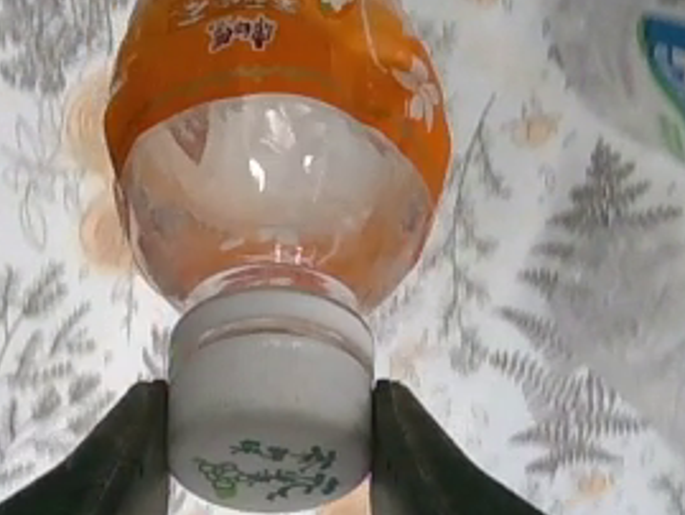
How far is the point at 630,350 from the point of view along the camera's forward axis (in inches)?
15.36

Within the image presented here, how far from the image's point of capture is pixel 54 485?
97 mm

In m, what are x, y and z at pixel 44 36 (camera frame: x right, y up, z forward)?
(-0.105, 0.077, 0.346)

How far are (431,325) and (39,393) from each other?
16.4 centimetres

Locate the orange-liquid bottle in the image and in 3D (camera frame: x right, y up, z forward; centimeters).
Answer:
[281, 77], at (-0.9, 2.6, 14.5)

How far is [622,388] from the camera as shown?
393 millimetres

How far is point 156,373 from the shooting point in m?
0.403

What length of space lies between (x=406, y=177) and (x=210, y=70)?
33mm

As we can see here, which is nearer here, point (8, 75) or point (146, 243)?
point (146, 243)

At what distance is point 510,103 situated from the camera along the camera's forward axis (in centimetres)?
39.9

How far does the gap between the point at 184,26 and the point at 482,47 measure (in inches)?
9.89

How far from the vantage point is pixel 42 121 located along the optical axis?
35.6 centimetres

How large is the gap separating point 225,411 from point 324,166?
0.130 feet

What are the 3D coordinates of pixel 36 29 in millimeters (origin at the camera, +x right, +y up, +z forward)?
(-107, 80, 344)

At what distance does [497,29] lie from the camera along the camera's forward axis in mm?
386

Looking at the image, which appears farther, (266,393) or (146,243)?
(146,243)

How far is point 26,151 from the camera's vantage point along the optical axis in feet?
1.177

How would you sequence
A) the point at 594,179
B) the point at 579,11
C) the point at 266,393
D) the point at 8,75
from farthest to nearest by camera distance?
the point at 594,179
the point at 579,11
the point at 8,75
the point at 266,393
